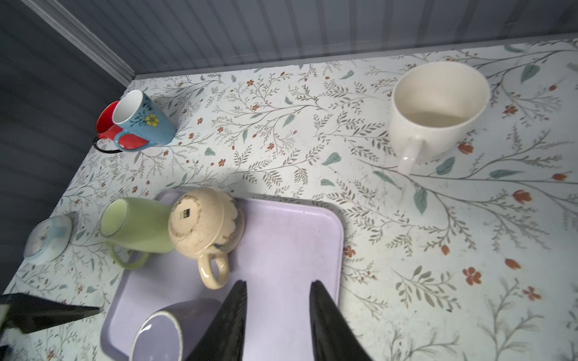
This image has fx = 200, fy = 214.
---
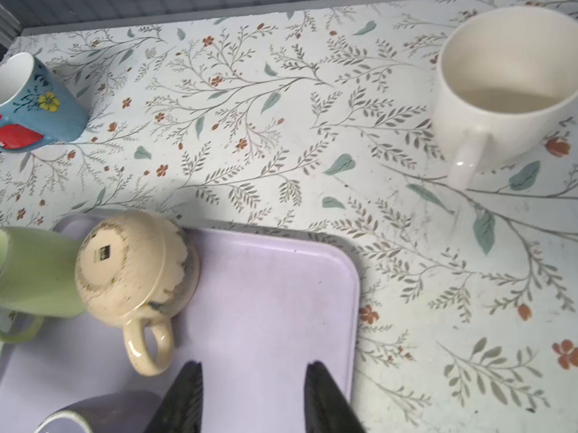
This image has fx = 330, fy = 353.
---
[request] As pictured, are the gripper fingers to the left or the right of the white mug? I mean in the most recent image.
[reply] Left.
